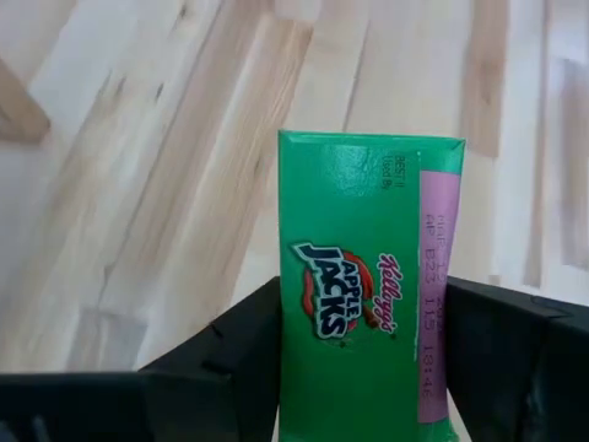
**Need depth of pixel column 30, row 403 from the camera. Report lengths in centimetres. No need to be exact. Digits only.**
4

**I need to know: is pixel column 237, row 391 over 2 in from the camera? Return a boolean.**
true

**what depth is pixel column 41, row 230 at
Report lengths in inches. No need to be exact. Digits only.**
10

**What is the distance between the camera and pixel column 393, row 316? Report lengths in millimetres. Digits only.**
83

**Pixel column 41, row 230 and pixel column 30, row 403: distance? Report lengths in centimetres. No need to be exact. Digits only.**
26

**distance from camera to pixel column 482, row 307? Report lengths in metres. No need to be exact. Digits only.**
0.07

